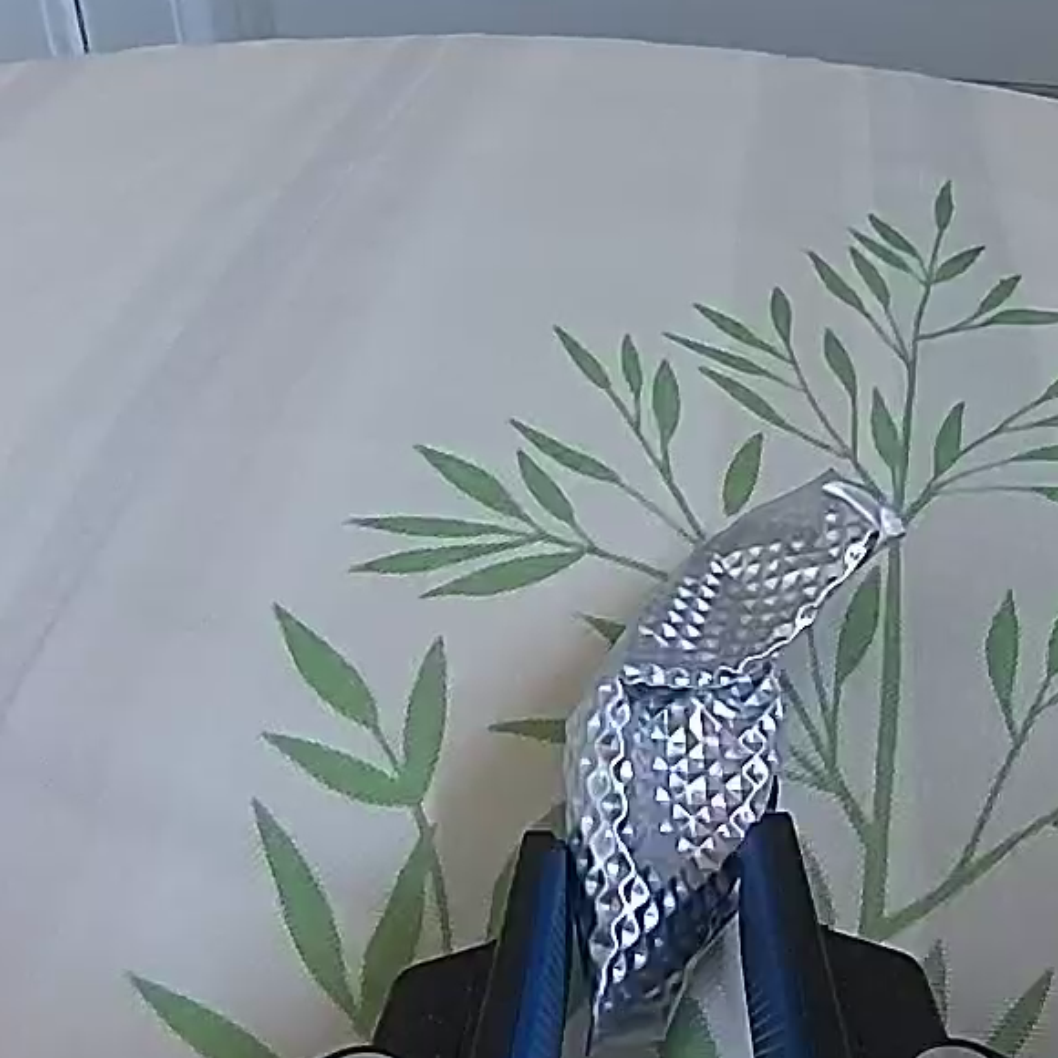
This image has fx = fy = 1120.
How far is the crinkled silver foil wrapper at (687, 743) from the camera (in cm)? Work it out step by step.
True size ≈ 2.5 cm
Edges: (588, 698), (777, 784)
Apparent size = sqrt((777 - 588)^2 + (784 - 698)^2) = 208 px
Distance from the camera = focal length * true size / apparent size = 1120 * 2.5 / 208 = 13.5 cm
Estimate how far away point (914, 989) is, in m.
0.09
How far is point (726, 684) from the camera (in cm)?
13.7
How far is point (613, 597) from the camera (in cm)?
16.5
